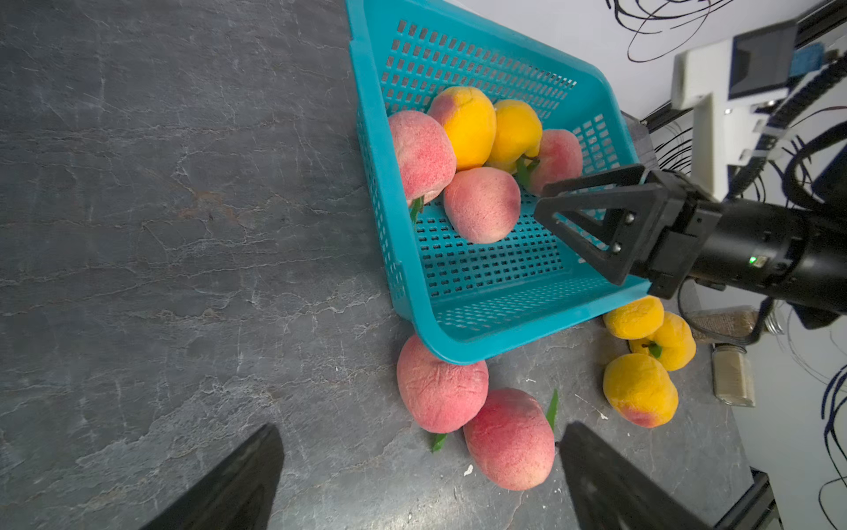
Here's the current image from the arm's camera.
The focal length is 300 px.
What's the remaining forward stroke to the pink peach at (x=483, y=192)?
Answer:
20.7 cm.
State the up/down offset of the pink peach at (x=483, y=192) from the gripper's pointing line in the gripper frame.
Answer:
2.3 cm up.
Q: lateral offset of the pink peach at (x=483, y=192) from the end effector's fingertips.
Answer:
5.7 cm to the right.
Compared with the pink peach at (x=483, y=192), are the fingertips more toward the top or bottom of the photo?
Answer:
Bottom.
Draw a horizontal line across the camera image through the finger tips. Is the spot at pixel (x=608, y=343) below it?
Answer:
No.
